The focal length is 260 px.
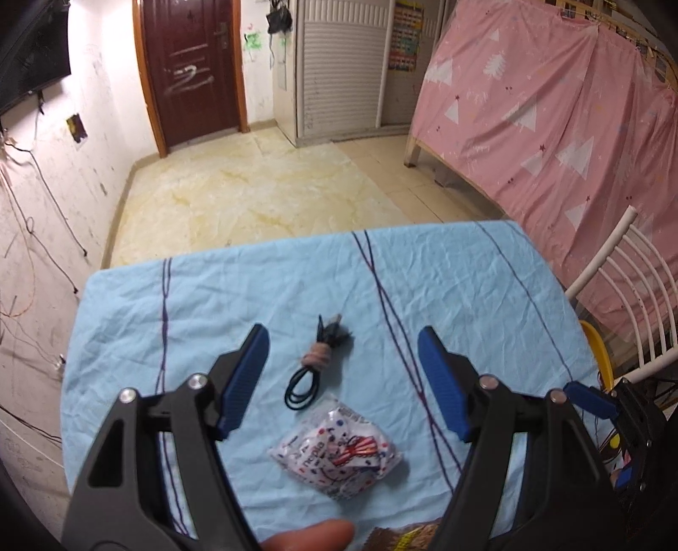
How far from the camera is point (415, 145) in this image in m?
1.676

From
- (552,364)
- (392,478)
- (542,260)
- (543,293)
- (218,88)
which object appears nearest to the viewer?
(392,478)

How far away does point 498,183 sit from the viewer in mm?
1191

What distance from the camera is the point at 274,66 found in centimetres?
163.0

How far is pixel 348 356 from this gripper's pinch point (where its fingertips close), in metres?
0.070

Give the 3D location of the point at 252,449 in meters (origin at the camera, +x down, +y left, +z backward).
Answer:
(0.124, 0.062, -0.141)

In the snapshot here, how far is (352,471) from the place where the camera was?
4.73 inches

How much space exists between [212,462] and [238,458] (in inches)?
5.19

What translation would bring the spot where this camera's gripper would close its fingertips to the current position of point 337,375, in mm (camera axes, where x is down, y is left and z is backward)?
(45, 4, -52)

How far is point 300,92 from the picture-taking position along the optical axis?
5.094 feet

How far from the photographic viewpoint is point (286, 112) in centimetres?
181.3

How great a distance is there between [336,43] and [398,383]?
6.676ft

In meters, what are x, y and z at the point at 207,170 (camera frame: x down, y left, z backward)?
(-0.741, 1.026, -1.685)

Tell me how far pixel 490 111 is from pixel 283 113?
5.243ft

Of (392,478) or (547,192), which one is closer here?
(392,478)

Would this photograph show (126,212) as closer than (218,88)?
Yes

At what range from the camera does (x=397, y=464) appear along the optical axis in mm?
141

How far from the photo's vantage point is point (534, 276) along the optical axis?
0.256 m

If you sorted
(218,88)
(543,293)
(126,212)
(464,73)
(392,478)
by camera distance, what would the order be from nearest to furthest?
(392,478) < (543,293) < (464,73) < (126,212) < (218,88)

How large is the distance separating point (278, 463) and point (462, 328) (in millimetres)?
186

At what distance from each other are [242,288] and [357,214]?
1.274m

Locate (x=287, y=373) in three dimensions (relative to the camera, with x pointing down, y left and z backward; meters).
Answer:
(0.077, 0.041, -0.180)

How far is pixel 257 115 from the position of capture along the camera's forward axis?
2.062 m

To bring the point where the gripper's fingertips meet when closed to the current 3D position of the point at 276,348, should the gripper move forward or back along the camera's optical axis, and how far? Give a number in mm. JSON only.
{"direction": "forward", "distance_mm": 60}

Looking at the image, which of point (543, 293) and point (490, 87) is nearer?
point (543, 293)

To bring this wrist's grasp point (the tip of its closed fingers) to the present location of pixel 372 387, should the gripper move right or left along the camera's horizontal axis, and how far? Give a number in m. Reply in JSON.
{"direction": "right", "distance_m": 0.022}

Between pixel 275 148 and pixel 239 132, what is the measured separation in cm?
59.3
